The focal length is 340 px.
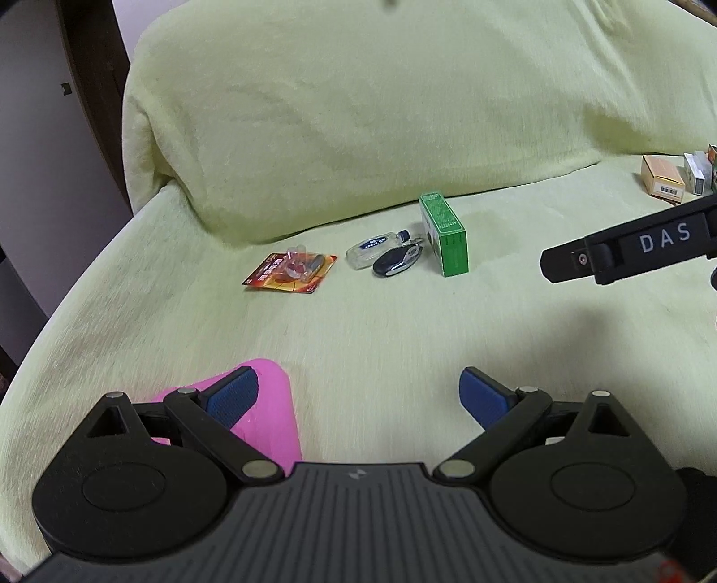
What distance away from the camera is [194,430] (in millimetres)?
71

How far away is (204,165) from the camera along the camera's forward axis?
0.47 m

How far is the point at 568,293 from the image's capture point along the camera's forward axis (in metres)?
0.30

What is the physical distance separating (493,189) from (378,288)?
11.45 inches

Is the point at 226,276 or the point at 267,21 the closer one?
the point at 267,21

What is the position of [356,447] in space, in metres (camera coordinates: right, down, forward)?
(-0.004, 0.120, 0.239)

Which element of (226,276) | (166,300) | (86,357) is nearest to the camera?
(86,357)

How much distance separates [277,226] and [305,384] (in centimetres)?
32.0

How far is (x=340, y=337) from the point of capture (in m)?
0.34

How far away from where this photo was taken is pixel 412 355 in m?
0.30

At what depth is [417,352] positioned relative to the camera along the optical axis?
0.30 meters

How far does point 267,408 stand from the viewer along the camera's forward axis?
26.7 cm

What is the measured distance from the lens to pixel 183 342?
0.39 metres

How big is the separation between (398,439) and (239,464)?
19.9 centimetres

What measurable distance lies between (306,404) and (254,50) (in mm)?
465

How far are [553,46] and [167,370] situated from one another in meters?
0.77

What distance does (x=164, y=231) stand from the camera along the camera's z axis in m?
0.44

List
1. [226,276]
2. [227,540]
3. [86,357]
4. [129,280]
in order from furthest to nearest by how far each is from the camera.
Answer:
[226,276] → [129,280] → [86,357] → [227,540]

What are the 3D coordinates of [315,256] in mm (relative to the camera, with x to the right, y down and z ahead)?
(-64, -48, 455)

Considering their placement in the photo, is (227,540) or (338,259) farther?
(338,259)

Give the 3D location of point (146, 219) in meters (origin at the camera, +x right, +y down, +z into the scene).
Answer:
(-0.321, -0.108, 0.416)

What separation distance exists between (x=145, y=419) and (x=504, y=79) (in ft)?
1.89

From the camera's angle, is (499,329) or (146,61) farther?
(146,61)
